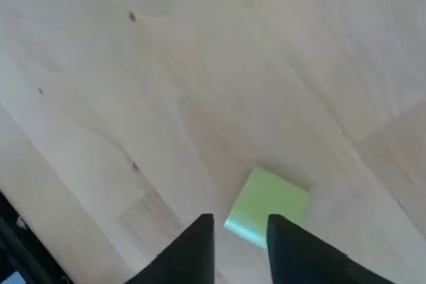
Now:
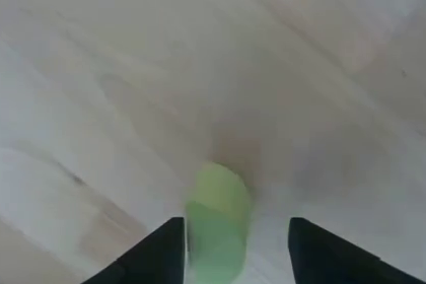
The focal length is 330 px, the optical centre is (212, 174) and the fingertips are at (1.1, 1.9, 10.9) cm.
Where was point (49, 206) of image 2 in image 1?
[105, 181]
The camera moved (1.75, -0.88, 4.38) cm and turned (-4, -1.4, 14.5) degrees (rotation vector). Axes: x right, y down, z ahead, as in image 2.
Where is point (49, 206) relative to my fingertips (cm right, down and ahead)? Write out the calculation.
Match in image 1: (105, 181)
Lens distortion: small
Corrected for the turn = (105, 181) rotated by (4, 1.4, -14.5) degrees = (116, 184)
Parallax in x = 116 - 49 = 67 px
Pixels from centre = 116 - 212 = -96 px
Depth = (focal length * move right - pixels from centre * move ahead) / parallax = (330 * 1.75 - (-96) * 4.38) / 67 = (577.5 - (-420.48)) / 67 = 997.98 / 67 = 14.9 cm
Right of the camera = (x - centre x) * depth / focal length = (49 - 212) * 14.9 / 330 = -7.4 cm
Down from the camera = (y - centre y) * depth / focal length = (206 - 174) * 14.9 / 330 = 1.4 cm
From the fingertips = (right, down, depth) - fingertips = (-7.4, 1.4, 14.9) - (1.1, 1.9, 10.9) = (-8.5, -0.5, 4.0) cm
Between the fingers? no
